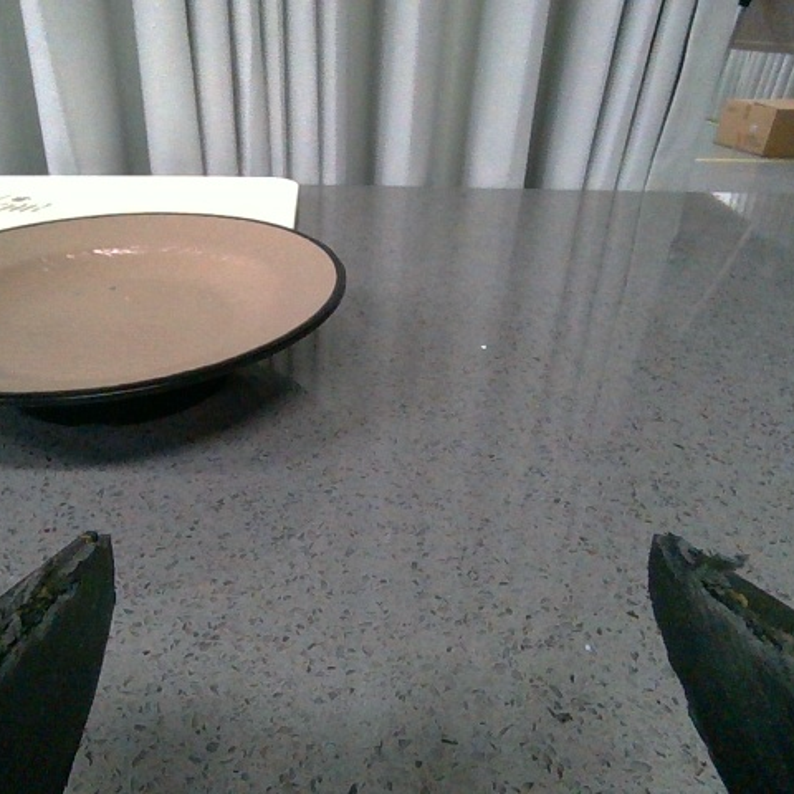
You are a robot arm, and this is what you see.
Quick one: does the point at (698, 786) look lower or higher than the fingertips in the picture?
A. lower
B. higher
A
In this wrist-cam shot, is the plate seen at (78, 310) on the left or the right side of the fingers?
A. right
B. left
B
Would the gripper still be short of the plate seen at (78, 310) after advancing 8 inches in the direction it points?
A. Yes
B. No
A
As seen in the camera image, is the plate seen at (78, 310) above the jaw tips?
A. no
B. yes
B
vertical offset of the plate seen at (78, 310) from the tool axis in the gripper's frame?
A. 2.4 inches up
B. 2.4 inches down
B
